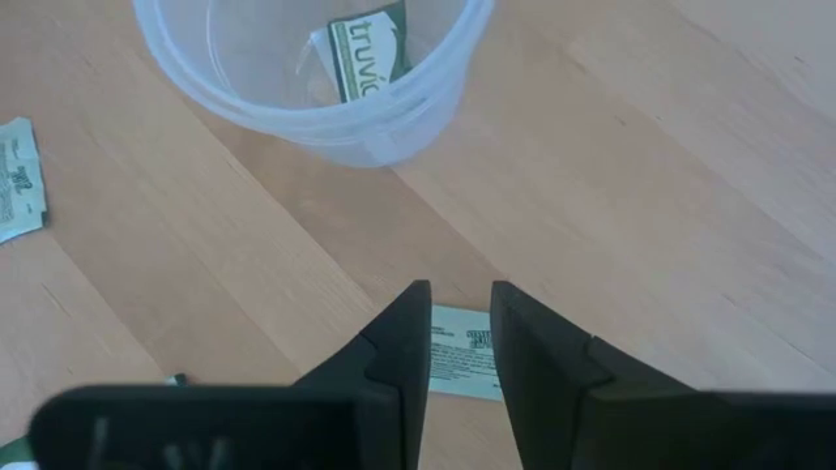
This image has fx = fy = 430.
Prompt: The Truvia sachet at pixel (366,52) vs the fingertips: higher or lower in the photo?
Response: higher

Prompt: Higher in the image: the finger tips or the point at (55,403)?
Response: the finger tips

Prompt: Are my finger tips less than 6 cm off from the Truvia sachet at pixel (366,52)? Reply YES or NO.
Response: NO

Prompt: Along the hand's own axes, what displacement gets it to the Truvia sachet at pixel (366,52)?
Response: left 3.4 cm, up 6.5 cm, forward 12.0 cm

